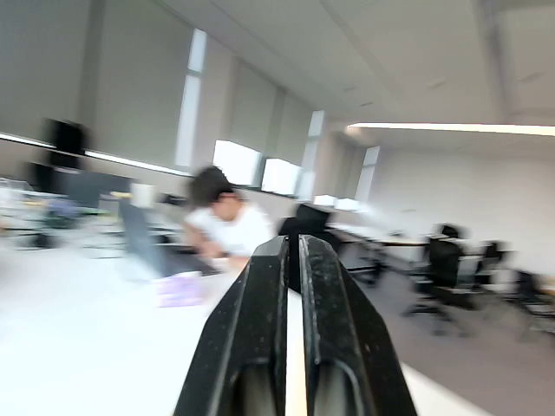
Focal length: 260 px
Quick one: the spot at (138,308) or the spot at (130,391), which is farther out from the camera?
The spot at (138,308).
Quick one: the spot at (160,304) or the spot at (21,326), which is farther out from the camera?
The spot at (160,304).
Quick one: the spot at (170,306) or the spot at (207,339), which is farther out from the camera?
The spot at (170,306).
